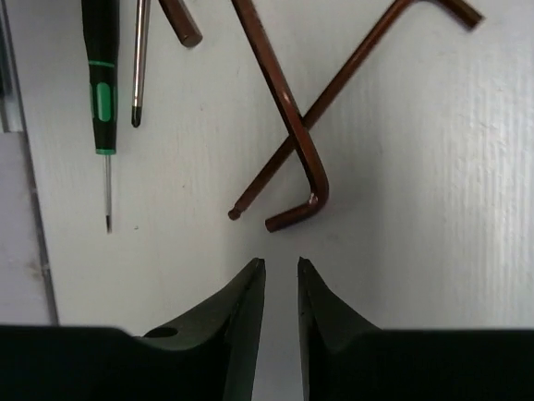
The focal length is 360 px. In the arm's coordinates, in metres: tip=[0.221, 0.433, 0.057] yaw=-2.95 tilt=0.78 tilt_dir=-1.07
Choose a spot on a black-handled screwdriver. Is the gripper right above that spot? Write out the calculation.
Black-handled screwdriver: pixel (99, 13)
Going straight down, the gripper lands at: (307, 247)
Error right in the picture ≈ -0.112 m
Error up in the picture ≈ 0.121 m
Picture right, in the arm's axes = (cos(yaw), sin(yaw)) = (cos(-2.95), sin(-2.95)) = (-0.982, -0.190)
Picture up, in the arm's axes = (-sin(yaw), cos(yaw)) = (0.190, -0.982)
Move = error right · picture right + error up · picture up = -0.112 · (-0.982, -0.190) + 0.121 · (0.190, -0.982) = (0.133, -0.098) m
New position = tip + move = (0.221, 0.433) + (0.133, -0.098) = (0.354, 0.335) m
Length of the move = √(0.133² + (-0.098)²) = 0.165 m
Lined up (within 0.02 m)? 0.165 ≥ 0.02, so no
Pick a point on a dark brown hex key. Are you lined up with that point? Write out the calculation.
Dark brown hex key: pixel (260, 184)
Going straight down, the gripper lands at: (307, 247)
Error right in the picture ≈ -0.026 m
Error up in the picture ≈ 0.033 m
Picture right, in the arm's axes = (cos(yaw), sin(yaw)) = (cos(-2.95), sin(-2.95)) = (-0.982, -0.190)
Picture up, in the arm's axes = (-sin(yaw), cos(yaw)) = (0.190, -0.982)
Move = error right · picture right + error up · picture up = -0.026 · (-0.982, -0.190) + 0.033 · (0.190, -0.982) = (0.032, -0.027) m
New position = tip + move = (0.221, 0.433) + (0.032, -0.027) = (0.253, 0.406) m
Length of the move = √(0.032² + (-0.027)²) = 0.042 m
Lined up (within 0.02 m)? 0.042 ≥ 0.02, so no
